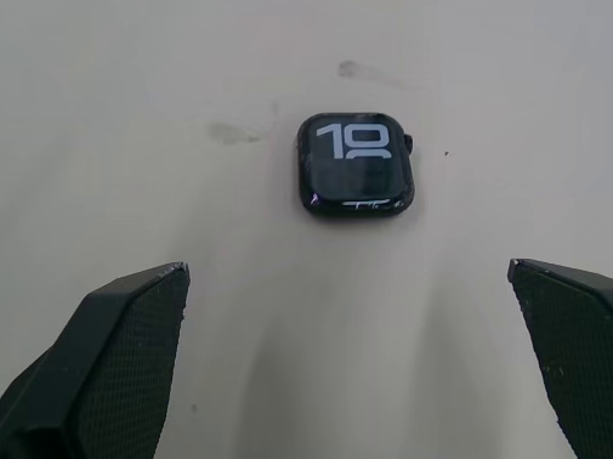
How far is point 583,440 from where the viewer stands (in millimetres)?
78

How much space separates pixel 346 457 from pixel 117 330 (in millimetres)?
71

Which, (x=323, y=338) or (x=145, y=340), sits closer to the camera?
(x=145, y=340)

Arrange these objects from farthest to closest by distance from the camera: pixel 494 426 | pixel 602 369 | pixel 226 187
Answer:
pixel 226 187 > pixel 494 426 > pixel 602 369

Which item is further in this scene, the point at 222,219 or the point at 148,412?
the point at 222,219

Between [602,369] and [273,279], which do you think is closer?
[602,369]

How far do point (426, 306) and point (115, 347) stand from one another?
8.9 cm

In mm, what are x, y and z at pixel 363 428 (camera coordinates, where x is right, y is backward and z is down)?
(14, -116, 49)

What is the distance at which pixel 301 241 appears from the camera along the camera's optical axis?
0.465 feet

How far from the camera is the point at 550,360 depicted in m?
0.088

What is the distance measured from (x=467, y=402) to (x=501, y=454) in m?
0.014

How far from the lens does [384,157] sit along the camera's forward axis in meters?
0.146

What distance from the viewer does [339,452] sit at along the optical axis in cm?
11.4

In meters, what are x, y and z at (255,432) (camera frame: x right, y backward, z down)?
(-0.012, -0.114, 0.049)

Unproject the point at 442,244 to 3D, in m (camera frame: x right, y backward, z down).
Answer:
(0.041, -0.142, 0.005)

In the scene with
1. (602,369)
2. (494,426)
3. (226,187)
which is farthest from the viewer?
(226,187)

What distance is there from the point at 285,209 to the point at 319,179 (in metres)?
0.014

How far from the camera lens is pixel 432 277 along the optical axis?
5.38 inches

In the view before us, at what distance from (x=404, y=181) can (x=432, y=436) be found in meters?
0.070

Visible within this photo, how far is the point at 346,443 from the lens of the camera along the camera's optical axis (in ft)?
0.376

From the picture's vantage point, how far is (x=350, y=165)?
0.145m

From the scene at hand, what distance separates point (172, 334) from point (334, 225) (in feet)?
0.218

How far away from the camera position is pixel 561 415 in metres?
0.084
